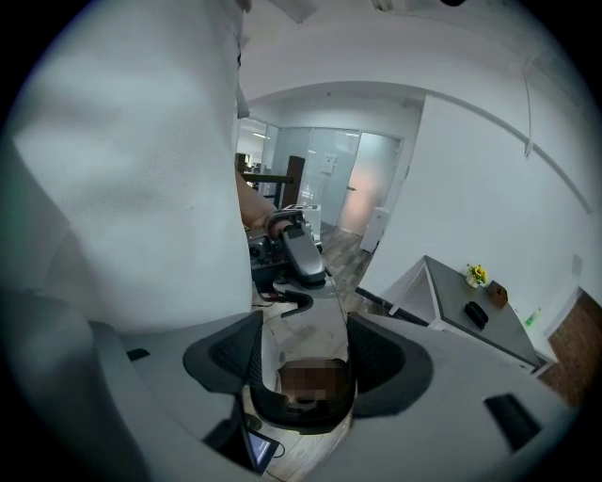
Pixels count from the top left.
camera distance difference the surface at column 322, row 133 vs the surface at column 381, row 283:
1.66 m.
